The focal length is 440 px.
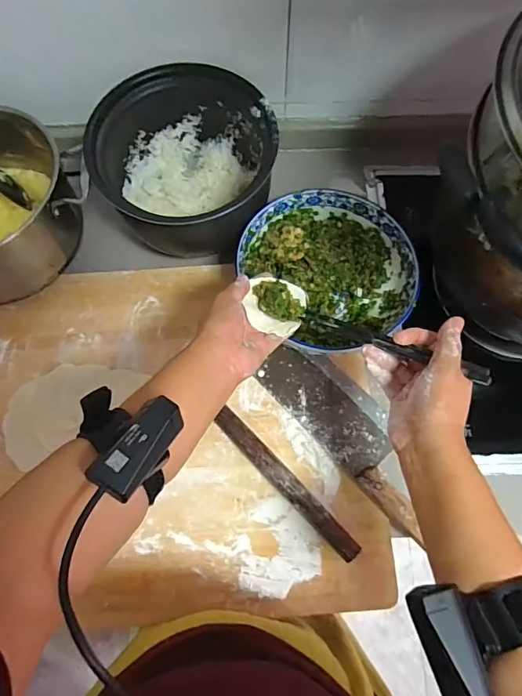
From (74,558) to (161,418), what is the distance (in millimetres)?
97

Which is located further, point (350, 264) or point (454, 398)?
point (350, 264)

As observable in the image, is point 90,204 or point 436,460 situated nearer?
point 436,460

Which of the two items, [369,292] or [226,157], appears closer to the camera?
[369,292]

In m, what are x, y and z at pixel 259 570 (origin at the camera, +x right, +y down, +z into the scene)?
(-0.002, 0.260, 0.510)

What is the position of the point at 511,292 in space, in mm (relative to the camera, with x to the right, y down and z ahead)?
(250, -55, 435)

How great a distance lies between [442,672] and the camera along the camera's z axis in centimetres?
29.2

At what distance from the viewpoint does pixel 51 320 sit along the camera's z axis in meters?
0.61

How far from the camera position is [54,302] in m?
0.62

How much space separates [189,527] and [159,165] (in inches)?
20.49

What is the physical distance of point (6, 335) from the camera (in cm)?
60.8

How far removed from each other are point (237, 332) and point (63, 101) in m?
0.87

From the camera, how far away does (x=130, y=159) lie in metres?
0.64

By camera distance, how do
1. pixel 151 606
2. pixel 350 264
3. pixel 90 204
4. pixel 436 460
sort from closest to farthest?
pixel 436 460 → pixel 151 606 → pixel 350 264 → pixel 90 204

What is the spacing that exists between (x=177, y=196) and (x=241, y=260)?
17.3 cm

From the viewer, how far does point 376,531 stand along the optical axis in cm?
52.1

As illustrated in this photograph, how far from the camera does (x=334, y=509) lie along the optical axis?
20.76 inches

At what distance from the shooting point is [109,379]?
0.58 metres

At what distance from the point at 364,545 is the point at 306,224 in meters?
0.41

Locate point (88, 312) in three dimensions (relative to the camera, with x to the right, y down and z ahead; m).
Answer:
(-0.242, -0.050, 0.611)

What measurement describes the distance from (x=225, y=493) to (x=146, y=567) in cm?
12.2

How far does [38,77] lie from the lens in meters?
0.89

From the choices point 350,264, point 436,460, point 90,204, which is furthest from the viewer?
point 90,204
